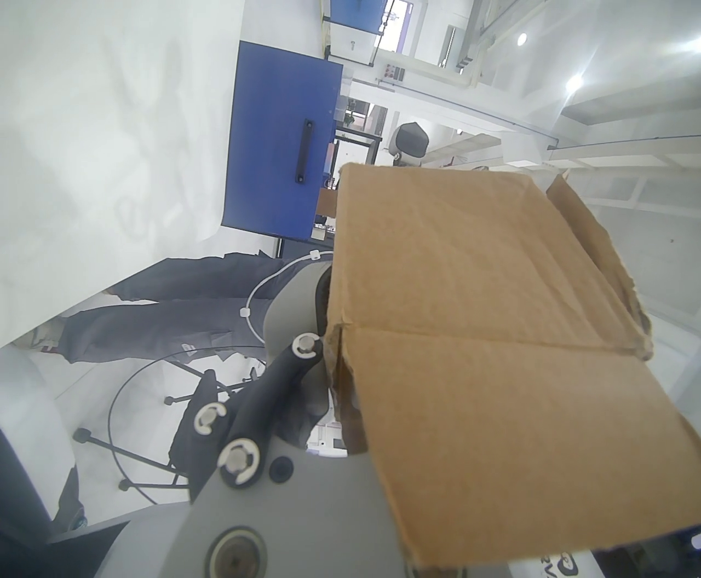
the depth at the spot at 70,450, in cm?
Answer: About 58.8 centimeters.
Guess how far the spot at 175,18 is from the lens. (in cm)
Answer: About 26.9 centimeters.
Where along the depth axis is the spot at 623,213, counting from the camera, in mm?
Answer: About 3961 millimeters.
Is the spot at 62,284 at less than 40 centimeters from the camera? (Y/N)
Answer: Y.
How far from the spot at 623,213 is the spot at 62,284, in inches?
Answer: About 247.3 inches.
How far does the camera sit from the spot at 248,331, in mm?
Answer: About 827 millimeters.
